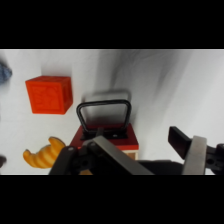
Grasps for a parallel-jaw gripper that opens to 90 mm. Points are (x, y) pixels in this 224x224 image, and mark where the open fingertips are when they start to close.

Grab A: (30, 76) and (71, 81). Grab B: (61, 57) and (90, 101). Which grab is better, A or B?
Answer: A

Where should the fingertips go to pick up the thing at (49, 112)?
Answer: [[31, 76], [72, 110]]

